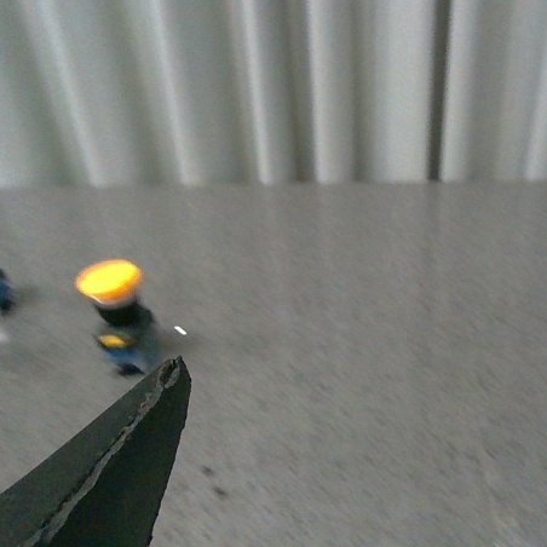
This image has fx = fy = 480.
To bring the yellow mushroom-capped pushbutton at [113, 283] to the middle of the view, should the viewport pan left or right? left
Suppose someone pokes the yellow mushroom-capped pushbutton at [113, 283] so it slides right in the picture; does it go away from the centre or toward the centre of the frame? toward the centre
